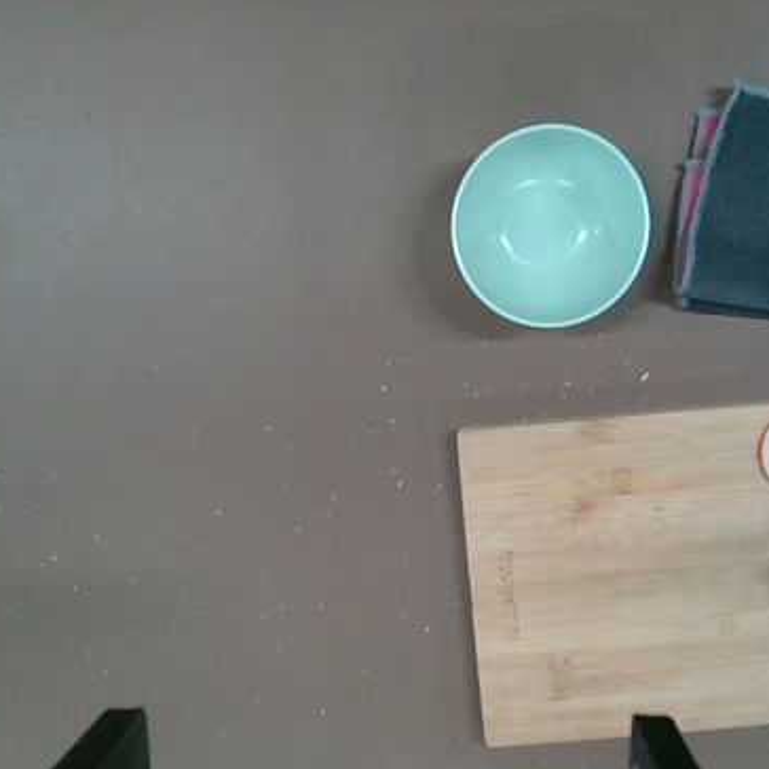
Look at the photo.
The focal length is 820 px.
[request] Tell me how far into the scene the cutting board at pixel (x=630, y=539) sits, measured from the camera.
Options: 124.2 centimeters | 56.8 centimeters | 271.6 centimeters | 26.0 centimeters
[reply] 56.8 centimeters
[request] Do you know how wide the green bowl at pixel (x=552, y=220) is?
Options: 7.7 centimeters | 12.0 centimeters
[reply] 12.0 centimeters
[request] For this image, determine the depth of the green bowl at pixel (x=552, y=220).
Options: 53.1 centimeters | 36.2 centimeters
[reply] 53.1 centimeters
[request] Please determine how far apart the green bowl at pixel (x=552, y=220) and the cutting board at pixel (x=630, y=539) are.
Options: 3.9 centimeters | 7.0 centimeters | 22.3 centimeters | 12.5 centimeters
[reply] 22.3 centimeters
